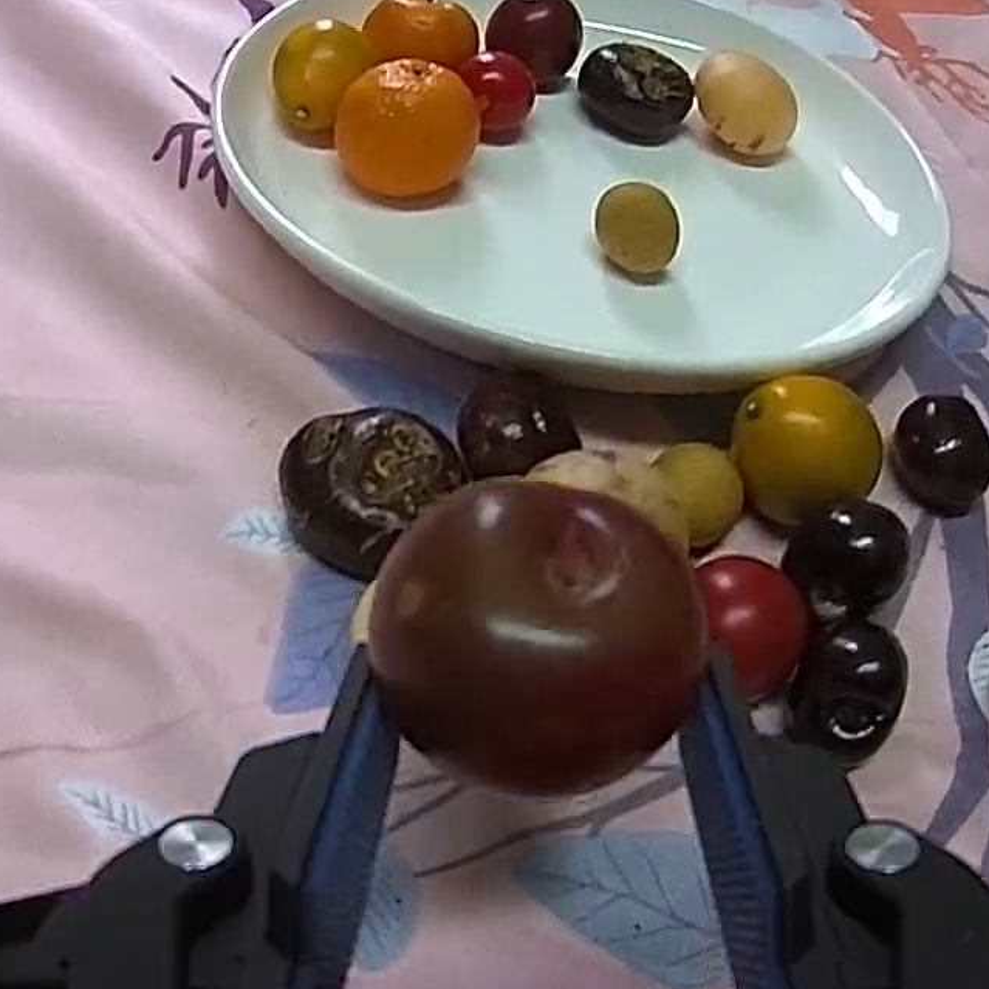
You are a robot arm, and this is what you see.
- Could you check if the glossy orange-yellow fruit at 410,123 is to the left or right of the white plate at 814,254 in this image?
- Left
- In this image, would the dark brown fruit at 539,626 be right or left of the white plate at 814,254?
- Left
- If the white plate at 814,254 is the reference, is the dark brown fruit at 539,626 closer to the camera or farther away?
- Closer
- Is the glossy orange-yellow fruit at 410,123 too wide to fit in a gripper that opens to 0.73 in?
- Yes
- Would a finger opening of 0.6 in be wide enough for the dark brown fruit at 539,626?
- No
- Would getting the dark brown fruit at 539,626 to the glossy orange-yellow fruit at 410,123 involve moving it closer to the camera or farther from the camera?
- Farther
